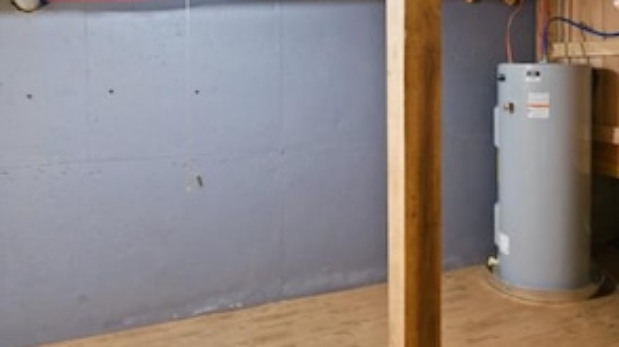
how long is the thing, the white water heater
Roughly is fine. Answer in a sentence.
From one end to the other, the white water heater is roughly 1.2 m.
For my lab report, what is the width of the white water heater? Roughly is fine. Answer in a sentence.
The width across the white water heater works out to 0.5 m.
